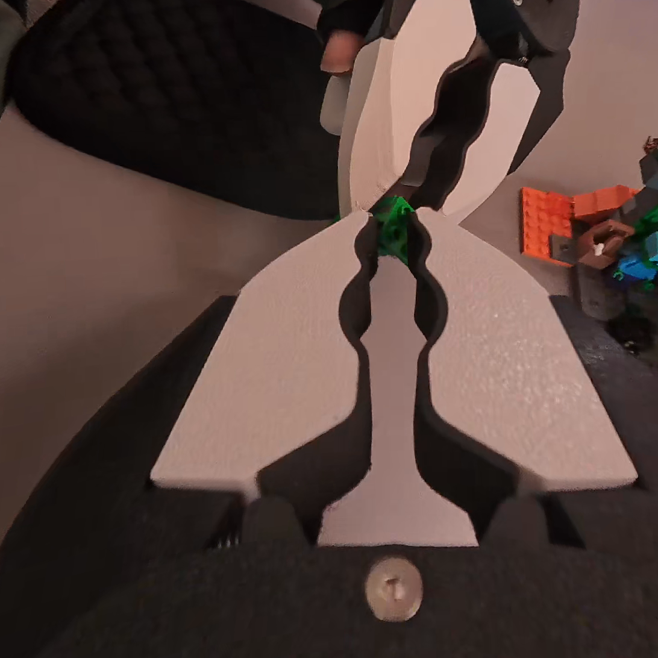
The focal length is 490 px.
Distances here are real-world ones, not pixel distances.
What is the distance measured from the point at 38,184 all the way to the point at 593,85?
371 mm

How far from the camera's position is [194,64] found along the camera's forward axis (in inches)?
9.49

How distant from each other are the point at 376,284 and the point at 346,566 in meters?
0.190

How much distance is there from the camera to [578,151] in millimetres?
300

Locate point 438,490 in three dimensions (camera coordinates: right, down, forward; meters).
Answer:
(0.018, 0.024, 0.079)

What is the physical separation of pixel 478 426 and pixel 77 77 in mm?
244

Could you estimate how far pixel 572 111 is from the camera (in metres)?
0.314

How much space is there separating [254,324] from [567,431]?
5.5cm

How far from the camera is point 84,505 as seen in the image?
7.0cm

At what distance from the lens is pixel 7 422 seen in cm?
19.6

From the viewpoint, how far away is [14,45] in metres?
0.232

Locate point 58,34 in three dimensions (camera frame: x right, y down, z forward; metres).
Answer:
(-0.127, -0.143, 0.231)

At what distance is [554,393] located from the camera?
7.4 centimetres

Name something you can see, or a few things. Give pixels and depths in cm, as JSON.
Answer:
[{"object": "green bricks", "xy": [394, 225], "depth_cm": 13.9}, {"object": "orange plate", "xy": [548, 221], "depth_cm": 26.9}]

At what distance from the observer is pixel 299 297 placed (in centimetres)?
9.6
